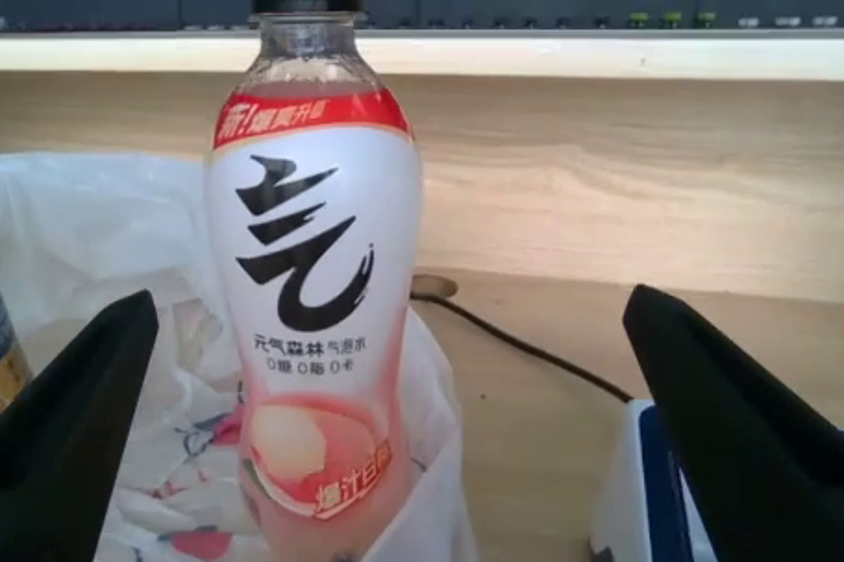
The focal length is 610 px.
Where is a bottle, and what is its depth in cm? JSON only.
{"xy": [313, 191], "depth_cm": 16.0}
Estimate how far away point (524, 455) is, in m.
0.306
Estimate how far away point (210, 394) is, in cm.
33.4
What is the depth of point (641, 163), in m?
0.416
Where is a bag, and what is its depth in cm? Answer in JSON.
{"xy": [91, 224], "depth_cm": 29.7}
